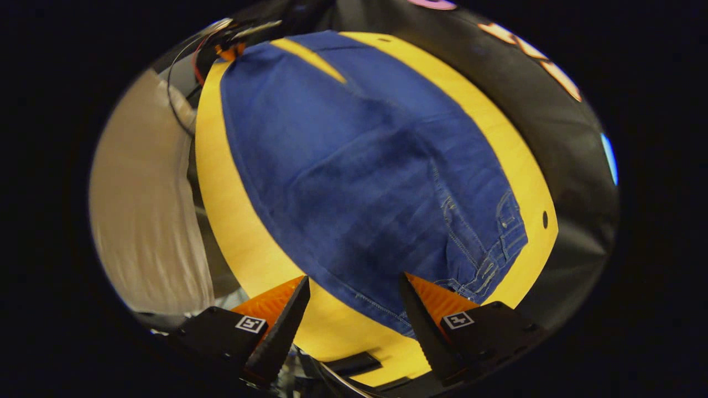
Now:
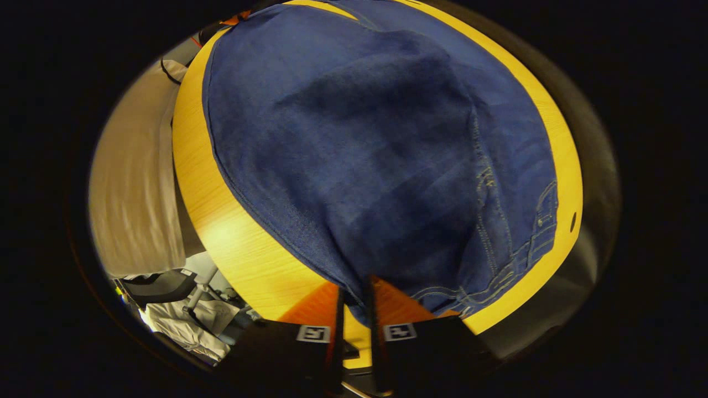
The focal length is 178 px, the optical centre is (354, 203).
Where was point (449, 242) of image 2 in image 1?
[433, 250]
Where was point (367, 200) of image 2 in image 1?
[375, 229]
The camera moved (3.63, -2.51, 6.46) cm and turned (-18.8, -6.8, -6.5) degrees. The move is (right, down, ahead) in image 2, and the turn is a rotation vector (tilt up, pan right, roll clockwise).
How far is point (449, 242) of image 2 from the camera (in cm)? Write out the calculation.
Same point in image 1: (433, 250)
Lens distortion: too large to triangulate
Depth ≈ 13.1 cm
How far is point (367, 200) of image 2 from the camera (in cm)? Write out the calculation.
Same point in image 1: (375, 229)
Lens distortion: small
With the camera's turn undone = (375, 229) rotated by (18.8, 6.8, 6.5) degrees = (397, 174)
Disparity in x = 397 - 367 = 30 px
Pixels from centre = 397 - 354 = 43 px
Depth = (focal length * move right - pixels from centre * move ahead) / disparity = (178 * 3.63 - 43 * 6.46) / 30 = (646.14 - 277.78) / 30 = 368.36 / 30 = 12.3 cm
